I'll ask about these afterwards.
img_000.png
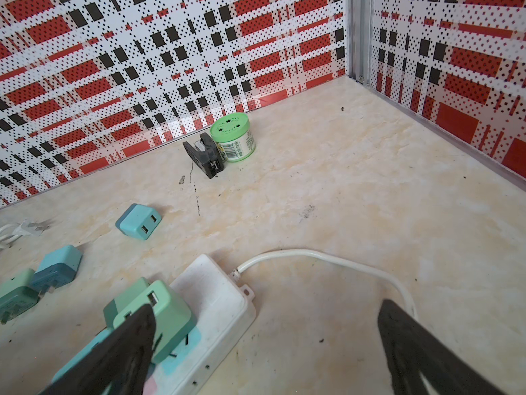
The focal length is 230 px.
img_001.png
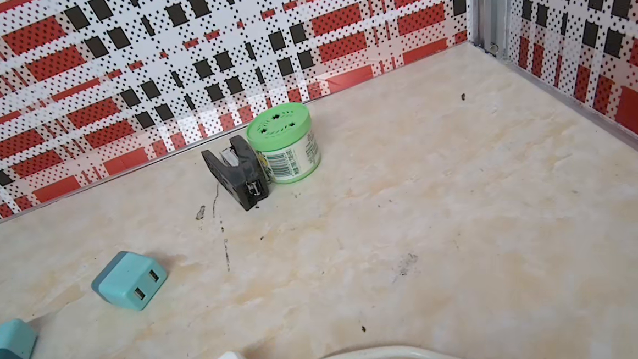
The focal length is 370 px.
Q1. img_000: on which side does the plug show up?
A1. left

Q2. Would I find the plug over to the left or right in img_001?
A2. left

